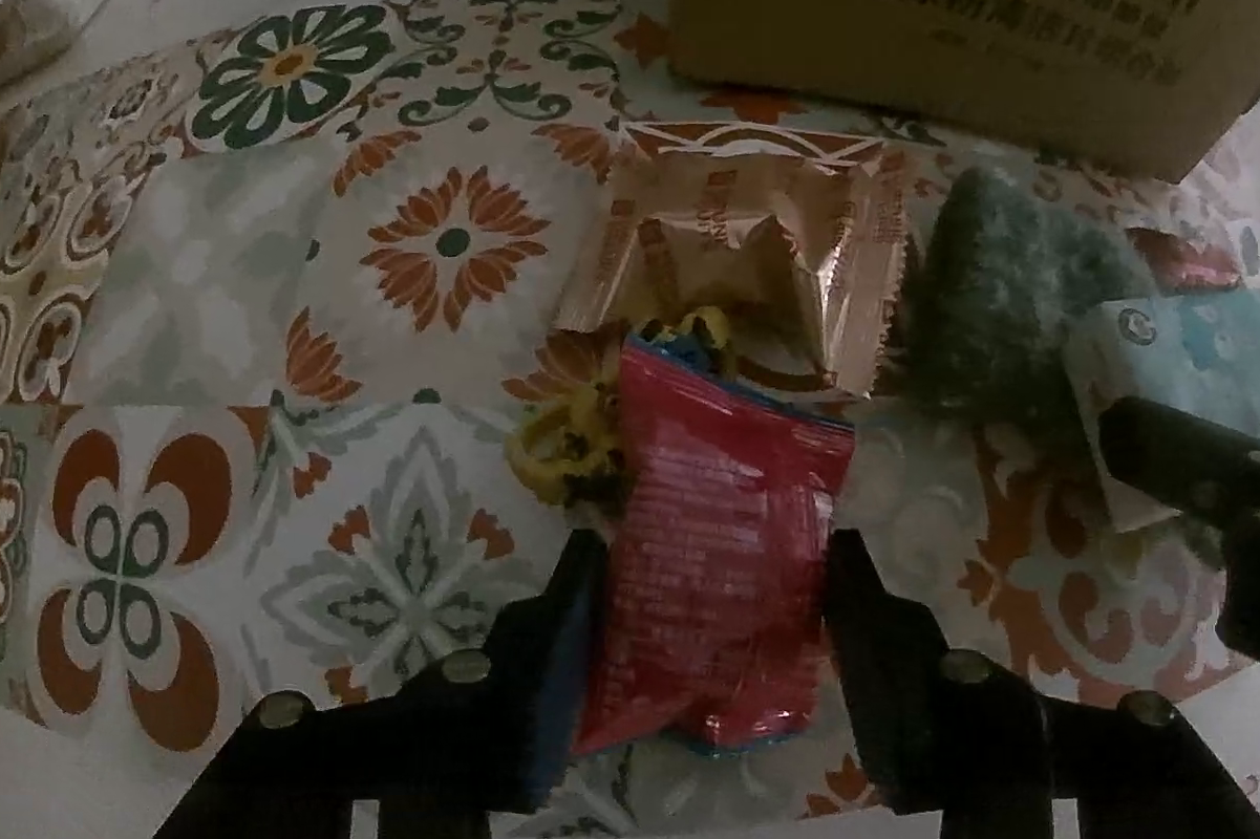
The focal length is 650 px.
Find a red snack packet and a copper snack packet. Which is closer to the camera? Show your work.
Red snack packet: at (718, 553), depth ~ 10.8 cm
Copper snack packet: at (787, 240), depth ~ 13.4 cm
Comparison: 10.8 < 13.4
Closer: red snack packet
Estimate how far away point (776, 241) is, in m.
0.136
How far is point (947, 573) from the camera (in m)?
0.145
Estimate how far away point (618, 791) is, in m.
0.114
